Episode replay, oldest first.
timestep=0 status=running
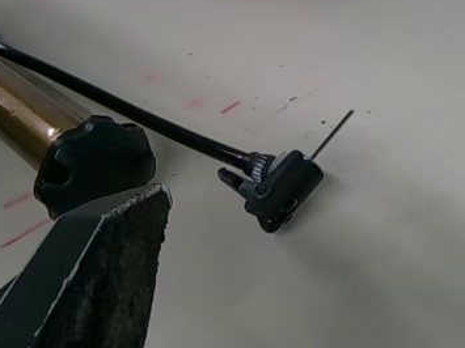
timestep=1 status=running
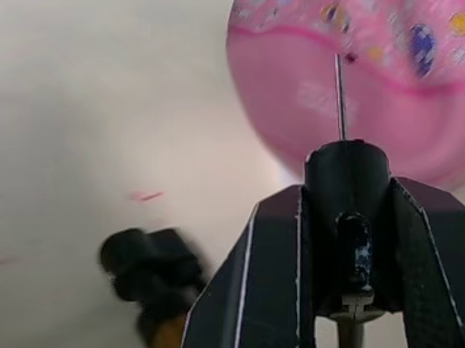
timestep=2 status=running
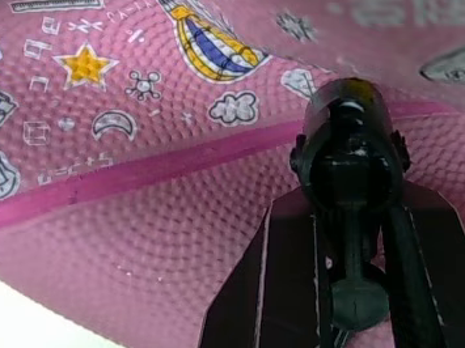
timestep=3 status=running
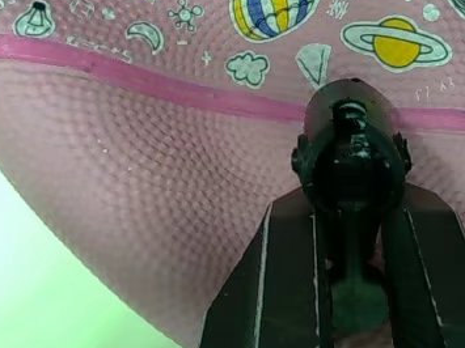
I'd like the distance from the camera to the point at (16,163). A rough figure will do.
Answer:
Maybe 97mm.
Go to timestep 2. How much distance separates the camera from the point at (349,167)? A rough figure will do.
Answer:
It's 79mm away.
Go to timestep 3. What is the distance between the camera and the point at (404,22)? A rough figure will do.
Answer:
The camera is 94mm from the point at (404,22).
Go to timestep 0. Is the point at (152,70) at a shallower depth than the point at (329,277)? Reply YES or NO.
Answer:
NO.
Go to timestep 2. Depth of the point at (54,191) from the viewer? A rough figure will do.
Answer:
It's 106mm away.
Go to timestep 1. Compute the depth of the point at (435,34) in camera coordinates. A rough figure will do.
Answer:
Maybe 245mm.
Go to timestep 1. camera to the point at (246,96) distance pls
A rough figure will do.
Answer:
It's roughly 293mm from the lens.
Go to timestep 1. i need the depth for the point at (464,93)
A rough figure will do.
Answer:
Around 235mm.
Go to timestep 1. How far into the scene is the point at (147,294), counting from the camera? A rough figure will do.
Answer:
Around 249mm.
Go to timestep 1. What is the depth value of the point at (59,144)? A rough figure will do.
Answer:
About 365mm from the camera.
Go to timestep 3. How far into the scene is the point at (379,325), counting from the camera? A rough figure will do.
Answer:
It's about 87mm away.
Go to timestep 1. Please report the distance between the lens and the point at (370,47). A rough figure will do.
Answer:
263mm or so.
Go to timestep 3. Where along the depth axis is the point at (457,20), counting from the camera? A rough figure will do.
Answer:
The depth is 87mm.
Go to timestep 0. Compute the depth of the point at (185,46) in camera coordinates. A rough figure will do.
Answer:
It's 294mm away.
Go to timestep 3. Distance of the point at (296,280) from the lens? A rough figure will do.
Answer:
Its depth is about 69mm.
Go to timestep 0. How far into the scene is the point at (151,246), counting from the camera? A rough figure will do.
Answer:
Roughly 95mm.
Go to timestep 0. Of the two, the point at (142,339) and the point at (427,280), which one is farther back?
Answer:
The point at (427,280) is farther.
